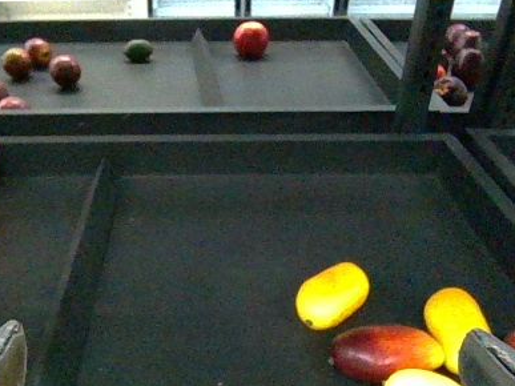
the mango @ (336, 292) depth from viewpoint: 64 cm.
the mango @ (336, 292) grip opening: 7 cm.
